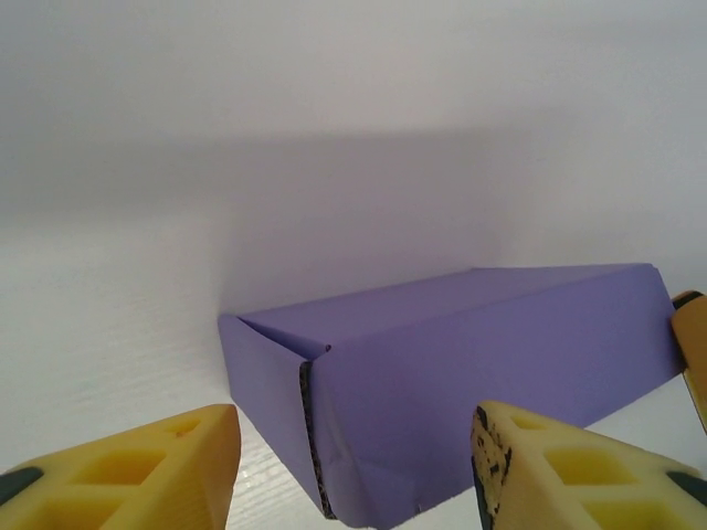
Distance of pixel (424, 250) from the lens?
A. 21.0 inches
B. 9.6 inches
B
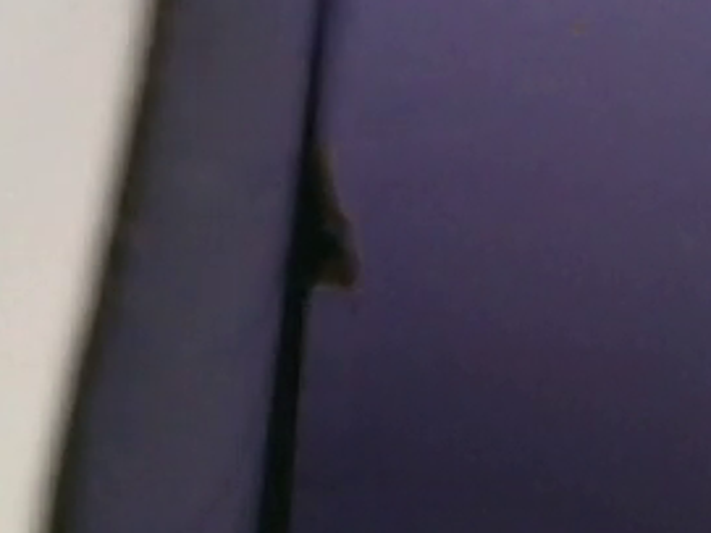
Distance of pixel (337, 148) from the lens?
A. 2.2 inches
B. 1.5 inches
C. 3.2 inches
A
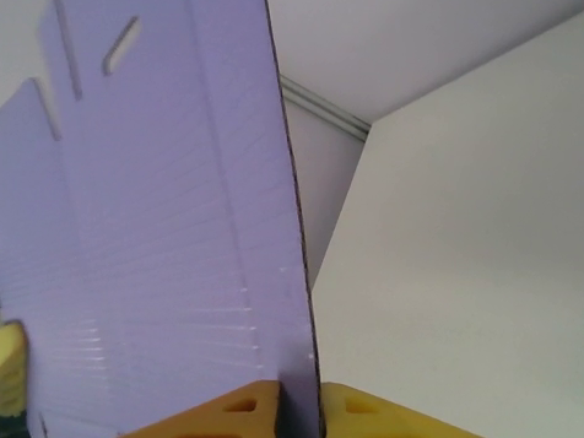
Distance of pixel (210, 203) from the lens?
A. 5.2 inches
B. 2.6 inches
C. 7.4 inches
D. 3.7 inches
A
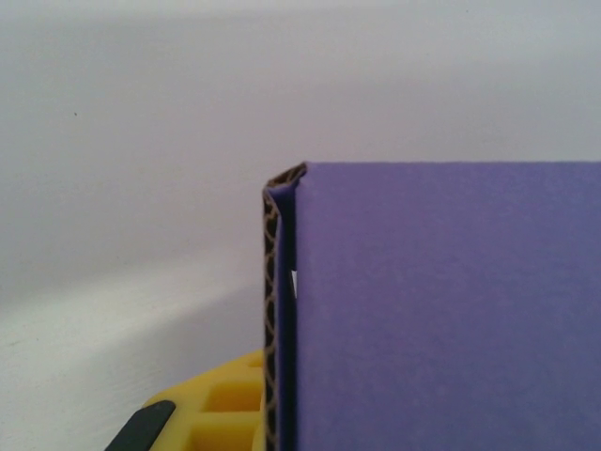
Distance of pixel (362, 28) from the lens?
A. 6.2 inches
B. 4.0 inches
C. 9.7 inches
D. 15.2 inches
C
